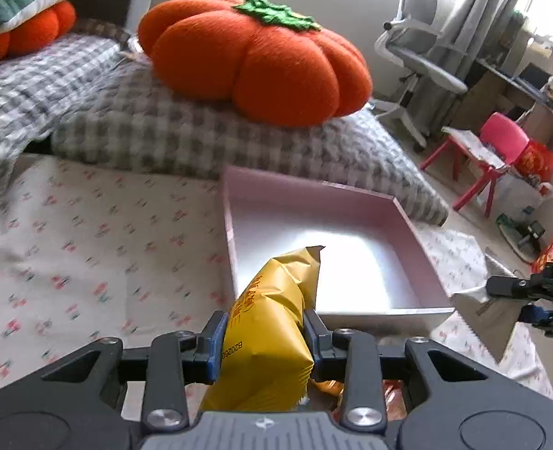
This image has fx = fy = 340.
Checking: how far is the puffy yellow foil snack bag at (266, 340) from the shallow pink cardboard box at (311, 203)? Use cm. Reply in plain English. As the crow flies, the puffy yellow foil snack bag at (266, 340) to the shallow pink cardboard box at (311, 203) is 35.4 centimetres.
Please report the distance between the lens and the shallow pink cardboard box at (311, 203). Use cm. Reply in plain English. The picture puts the shallow pink cardboard box at (311, 203) at a depth of 45.2 centimetres.
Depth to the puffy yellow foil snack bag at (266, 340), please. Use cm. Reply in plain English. The puffy yellow foil snack bag at (266, 340) is at a depth of 10.8 centimetres.
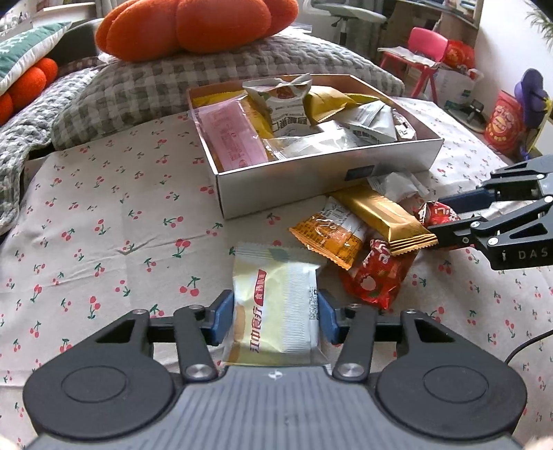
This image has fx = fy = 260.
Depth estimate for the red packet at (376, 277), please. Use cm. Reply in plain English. The depth of the red packet at (376, 277) is 15.6 centimetres.
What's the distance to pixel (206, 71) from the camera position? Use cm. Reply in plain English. Pixel (206, 71) is at a depth of 31.2 centimetres.
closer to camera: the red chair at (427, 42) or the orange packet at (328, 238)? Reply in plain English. Of the red chair at (427, 42) and the orange packet at (328, 238), the one in front from the camera's view is the orange packet.
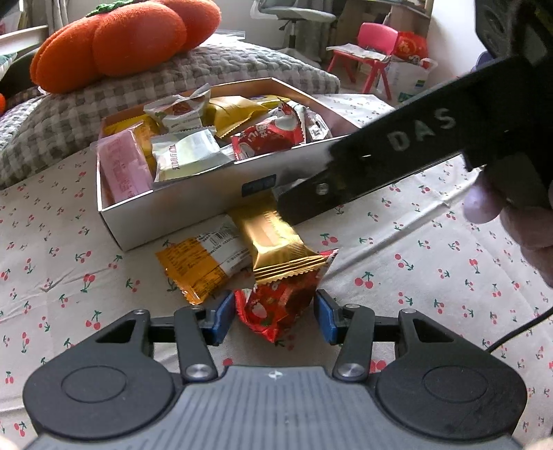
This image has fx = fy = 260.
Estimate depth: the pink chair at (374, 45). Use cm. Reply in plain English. The camera's distance to the pink chair at (374, 45) comes out to 124.4 centimetres.
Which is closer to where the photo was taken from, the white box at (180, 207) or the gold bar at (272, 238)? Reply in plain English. The white box at (180, 207) and the gold bar at (272, 238) differ in depth, and the closer of them is the gold bar.
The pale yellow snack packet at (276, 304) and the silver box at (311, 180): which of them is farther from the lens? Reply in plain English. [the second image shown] Out of the pale yellow snack packet at (276, 304) and the silver box at (311, 180), the one further from the camera is the silver box.
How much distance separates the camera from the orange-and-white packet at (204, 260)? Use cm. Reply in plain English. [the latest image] The orange-and-white packet at (204, 260) sits 17.3 centimetres from the camera.
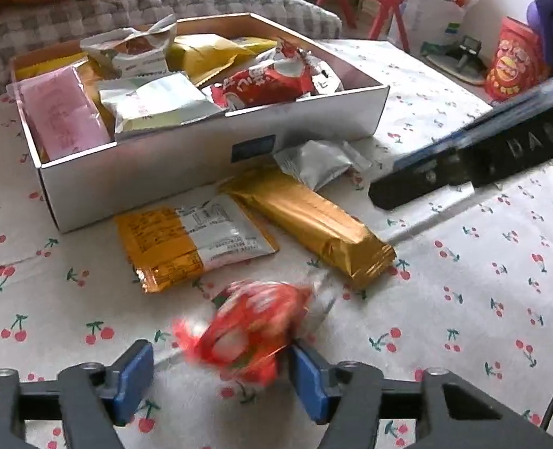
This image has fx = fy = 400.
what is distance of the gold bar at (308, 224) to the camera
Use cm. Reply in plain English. The camera is separated from the gold bar at (308, 224) by 20.8 centimetres.
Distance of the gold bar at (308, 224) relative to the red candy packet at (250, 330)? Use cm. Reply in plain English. The estimated distance from the gold bar at (308, 224) to the red candy packet at (250, 330) is 8.7 centimetres.
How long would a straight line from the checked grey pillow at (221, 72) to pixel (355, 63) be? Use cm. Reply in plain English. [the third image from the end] A straight line from the checked grey pillow at (221, 72) to pixel (355, 63) would be 24.8 centimetres long.
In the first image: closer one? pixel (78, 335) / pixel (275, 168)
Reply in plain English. Depth-wise, of pixel (78, 335) and pixel (275, 168), the nearer is pixel (78, 335).
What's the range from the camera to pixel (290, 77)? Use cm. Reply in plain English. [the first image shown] The distance from the camera to pixel (290, 77) is 38.5 centimetres.
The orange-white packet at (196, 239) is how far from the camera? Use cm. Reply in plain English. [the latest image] Looking through the camera, the orange-white packet at (196, 239) is about 19.6 centimetres away.
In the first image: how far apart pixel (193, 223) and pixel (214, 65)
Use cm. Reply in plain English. Going straight from pixel (193, 223) to pixel (214, 65) covers 19.2 centimetres.
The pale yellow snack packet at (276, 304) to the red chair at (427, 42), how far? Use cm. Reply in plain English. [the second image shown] The actual distance between the pale yellow snack packet at (276, 304) and the red chair at (427, 42) is close to 184.6 centimetres.
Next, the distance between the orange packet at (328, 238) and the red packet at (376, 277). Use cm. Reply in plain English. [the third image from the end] The red packet at (376, 277) lies at a distance from the orange packet at (328, 238) of about 4.2 centimetres.
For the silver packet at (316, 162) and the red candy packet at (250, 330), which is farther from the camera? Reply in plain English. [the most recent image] Comparing the silver packet at (316, 162) with the red candy packet at (250, 330), the object at greater depth is the silver packet.
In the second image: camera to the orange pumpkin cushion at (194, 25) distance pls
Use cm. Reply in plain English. In camera coordinates, the orange pumpkin cushion at (194, 25) has a depth of 24.7 centimetres.
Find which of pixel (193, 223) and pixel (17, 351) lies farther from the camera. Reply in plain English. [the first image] Checking pixel (193, 223) against pixel (17, 351), the farther from the camera turns out to be pixel (193, 223).
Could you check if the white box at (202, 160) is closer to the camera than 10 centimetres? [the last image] No
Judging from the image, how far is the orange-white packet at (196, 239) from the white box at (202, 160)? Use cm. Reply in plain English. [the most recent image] The actual distance between the orange-white packet at (196, 239) and the white box at (202, 160) is close to 5.5 centimetres.
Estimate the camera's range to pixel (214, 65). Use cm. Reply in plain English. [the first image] The depth of pixel (214, 65) is 37.6 centimetres.
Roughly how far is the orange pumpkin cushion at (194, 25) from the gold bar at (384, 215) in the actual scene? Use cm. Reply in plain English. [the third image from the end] Taking depth into account, the orange pumpkin cushion at (194, 25) and the gold bar at (384, 215) are 33.6 centimetres apart.
